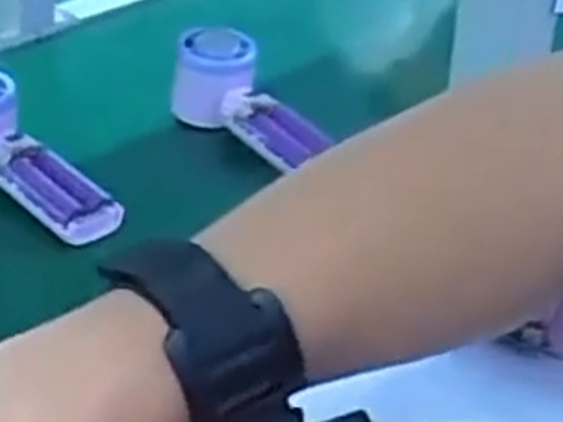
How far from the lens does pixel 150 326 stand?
294 mm

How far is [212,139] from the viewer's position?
0.761m

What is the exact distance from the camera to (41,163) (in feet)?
2.126

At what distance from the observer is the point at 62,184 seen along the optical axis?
2.101ft

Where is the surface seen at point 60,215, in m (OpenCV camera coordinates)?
(-0.128, 0.003, 0.622)

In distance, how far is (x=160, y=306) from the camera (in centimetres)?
29.4

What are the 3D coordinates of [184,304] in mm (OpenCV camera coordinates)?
(-26, 25, 292)

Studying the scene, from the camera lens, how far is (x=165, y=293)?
11.55 inches

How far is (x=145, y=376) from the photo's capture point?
0.286 metres

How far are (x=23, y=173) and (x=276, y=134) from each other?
0.172 meters

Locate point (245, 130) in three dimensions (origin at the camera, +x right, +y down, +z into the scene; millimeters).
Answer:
(-25, -53, 722)

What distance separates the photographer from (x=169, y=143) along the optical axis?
763mm

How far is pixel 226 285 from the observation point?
0.975ft
